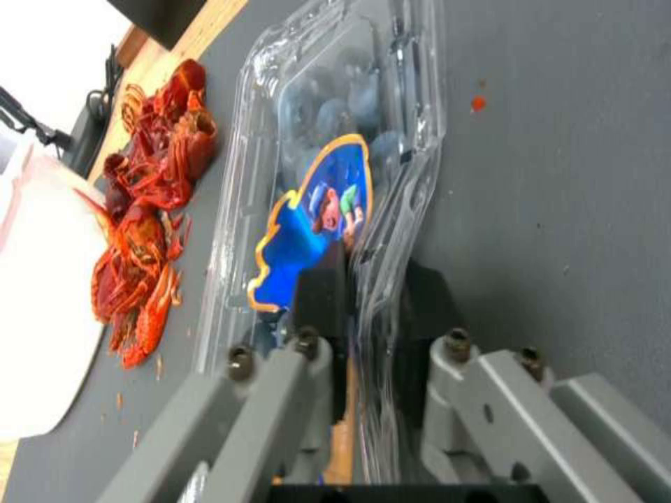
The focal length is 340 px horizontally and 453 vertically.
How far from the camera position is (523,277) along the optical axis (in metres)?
0.10

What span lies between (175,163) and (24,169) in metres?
0.14

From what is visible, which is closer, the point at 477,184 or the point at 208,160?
the point at 477,184

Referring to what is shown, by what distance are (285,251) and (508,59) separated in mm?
109

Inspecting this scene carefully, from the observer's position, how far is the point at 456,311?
0.328ft

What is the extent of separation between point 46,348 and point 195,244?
15.4 cm

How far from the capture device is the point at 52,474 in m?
0.31

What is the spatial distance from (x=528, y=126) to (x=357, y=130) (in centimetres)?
7.0

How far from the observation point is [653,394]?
3.16 inches

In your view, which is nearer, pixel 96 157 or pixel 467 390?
pixel 467 390

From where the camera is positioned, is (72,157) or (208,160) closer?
(208,160)

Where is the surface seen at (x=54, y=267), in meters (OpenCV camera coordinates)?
(-0.234, 0.010, 0.279)

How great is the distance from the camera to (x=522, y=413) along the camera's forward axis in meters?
0.07

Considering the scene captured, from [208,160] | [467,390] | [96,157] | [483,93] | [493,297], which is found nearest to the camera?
[467,390]

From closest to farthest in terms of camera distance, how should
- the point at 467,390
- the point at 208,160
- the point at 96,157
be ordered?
1. the point at 467,390
2. the point at 208,160
3. the point at 96,157

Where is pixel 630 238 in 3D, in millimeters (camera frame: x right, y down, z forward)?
(79, -3, 90)

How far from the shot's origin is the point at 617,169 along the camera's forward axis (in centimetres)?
9.6

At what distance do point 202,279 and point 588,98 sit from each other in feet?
0.71

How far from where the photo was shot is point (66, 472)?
29.4 cm

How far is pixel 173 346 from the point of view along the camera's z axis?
0.23 metres

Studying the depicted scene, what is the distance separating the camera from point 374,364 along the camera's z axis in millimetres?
120

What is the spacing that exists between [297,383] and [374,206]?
77mm

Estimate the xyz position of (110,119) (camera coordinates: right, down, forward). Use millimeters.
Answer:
(-375, -164, 556)
